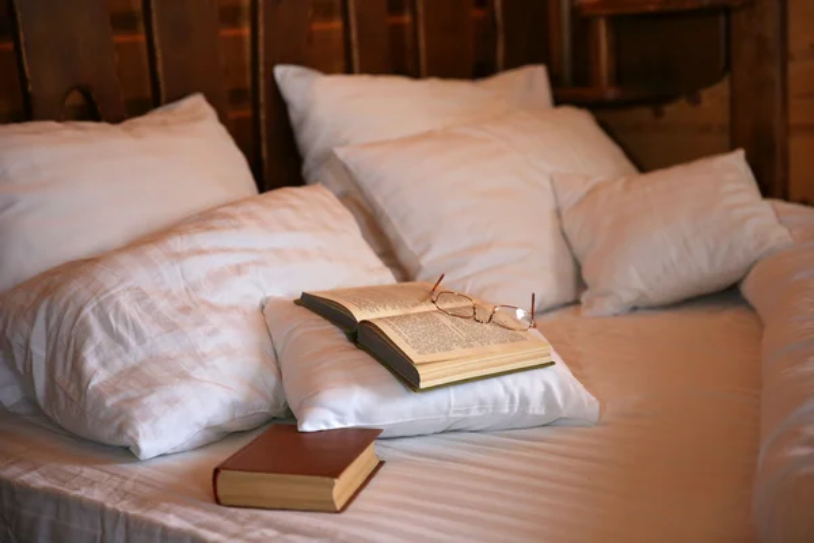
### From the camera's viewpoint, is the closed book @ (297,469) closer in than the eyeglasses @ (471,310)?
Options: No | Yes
Yes

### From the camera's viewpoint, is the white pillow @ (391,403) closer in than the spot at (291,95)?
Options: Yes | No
Yes

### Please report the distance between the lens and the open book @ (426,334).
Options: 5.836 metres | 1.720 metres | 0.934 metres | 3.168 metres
1.720 metres

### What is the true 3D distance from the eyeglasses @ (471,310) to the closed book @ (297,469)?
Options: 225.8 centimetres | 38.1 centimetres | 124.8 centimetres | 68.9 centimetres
38.1 centimetres

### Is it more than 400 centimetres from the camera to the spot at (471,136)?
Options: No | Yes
No

